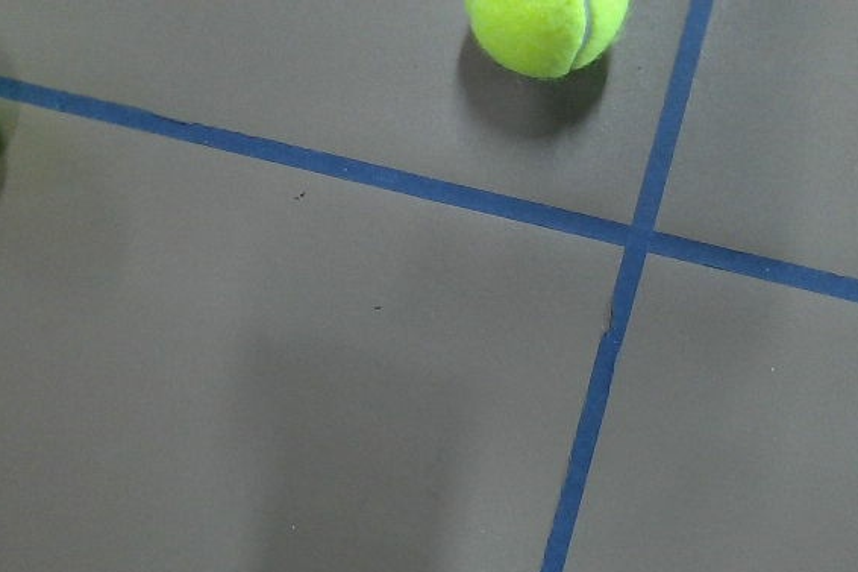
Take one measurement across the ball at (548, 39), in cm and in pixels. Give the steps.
True span ~ 5.5 cm
Endpoints: (478, 39), (613, 39)
Span in pixels = 613 - 478 = 135 px
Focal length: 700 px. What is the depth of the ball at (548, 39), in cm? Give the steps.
Depth = focal length * true span / span in pixels = 700 * 5.5 / 135 = 28.5 cm
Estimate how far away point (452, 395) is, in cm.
32.8
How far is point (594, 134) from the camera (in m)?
0.322
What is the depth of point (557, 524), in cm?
32.4
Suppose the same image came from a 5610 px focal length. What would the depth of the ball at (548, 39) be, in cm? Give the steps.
Depth = focal length * true span / span in pixels = 5610 * 5.5 / 135 = 228.6 cm
